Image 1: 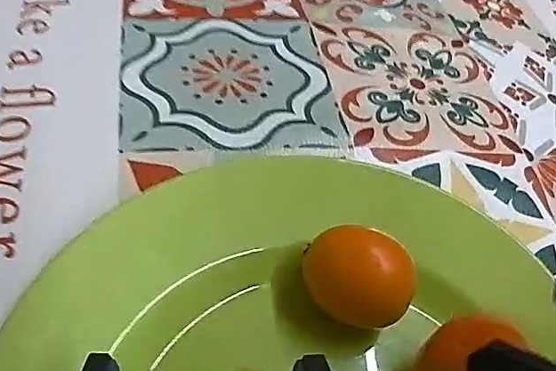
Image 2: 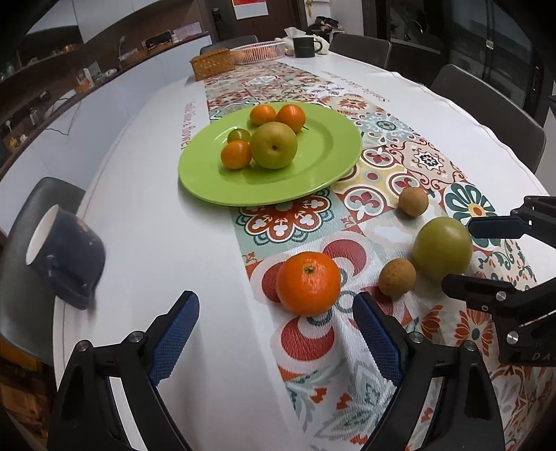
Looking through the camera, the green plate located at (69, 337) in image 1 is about 15.7 cm away.
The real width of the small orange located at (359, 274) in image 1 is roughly 3.9 cm.
